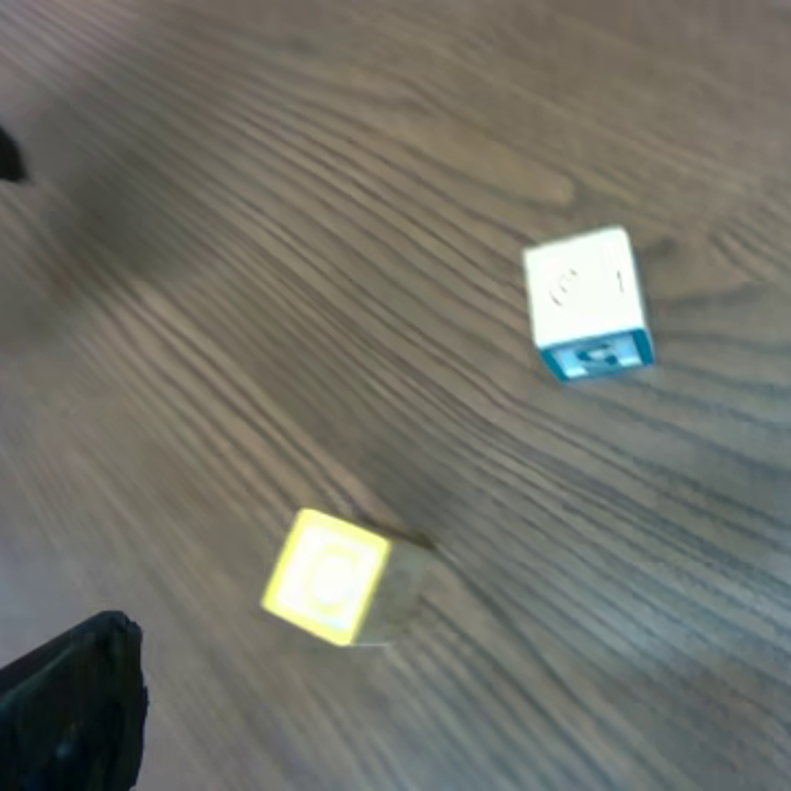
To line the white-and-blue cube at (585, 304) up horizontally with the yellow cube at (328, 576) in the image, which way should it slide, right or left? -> left
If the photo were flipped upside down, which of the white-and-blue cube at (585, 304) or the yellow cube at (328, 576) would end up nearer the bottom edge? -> the white-and-blue cube
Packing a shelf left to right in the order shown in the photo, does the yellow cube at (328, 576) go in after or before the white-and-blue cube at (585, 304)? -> before
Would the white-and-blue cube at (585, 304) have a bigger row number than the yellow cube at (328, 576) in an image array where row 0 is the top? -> no
